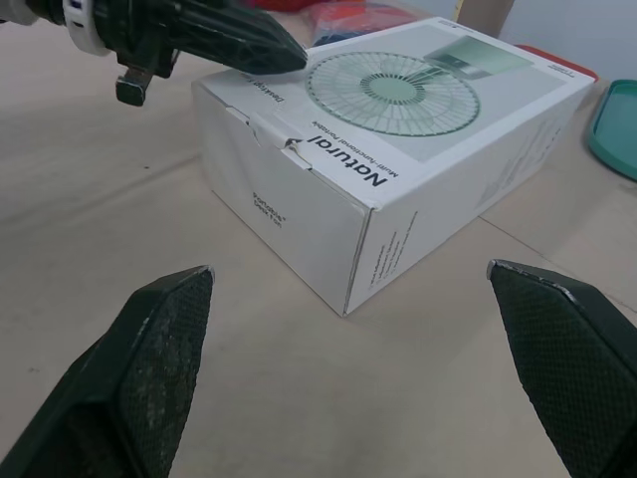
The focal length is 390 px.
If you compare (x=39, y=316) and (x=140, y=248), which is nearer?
(x=39, y=316)

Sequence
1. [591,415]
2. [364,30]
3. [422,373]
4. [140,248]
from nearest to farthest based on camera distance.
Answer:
[591,415] → [422,373] → [140,248] → [364,30]

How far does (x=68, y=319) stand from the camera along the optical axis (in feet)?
0.710

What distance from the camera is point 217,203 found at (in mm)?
291

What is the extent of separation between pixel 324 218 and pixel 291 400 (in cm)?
9.3

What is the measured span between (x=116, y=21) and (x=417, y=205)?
18.5cm

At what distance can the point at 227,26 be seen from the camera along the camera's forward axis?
0.210 metres

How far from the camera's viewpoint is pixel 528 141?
267mm

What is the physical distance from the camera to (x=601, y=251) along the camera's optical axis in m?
0.293

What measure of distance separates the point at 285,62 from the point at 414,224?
12.1 centimetres

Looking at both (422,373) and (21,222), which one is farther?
(21,222)

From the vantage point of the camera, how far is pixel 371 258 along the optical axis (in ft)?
0.663

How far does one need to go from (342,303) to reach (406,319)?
0.044m

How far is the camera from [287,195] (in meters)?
0.212

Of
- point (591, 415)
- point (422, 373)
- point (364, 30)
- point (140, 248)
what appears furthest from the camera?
point (364, 30)

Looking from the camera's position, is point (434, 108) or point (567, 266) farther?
point (567, 266)

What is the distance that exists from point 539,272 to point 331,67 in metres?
0.224

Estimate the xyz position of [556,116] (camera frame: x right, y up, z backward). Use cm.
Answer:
(17.3, 9.0, -27.8)

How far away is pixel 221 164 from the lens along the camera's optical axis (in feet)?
0.849

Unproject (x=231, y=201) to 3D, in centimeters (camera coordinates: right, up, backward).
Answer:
(-6.2, 2.7, -27.7)

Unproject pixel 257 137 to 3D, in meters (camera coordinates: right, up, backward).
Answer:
(-0.033, 0.055, -0.210)

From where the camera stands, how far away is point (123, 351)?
0.061 m

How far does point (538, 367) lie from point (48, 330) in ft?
0.771
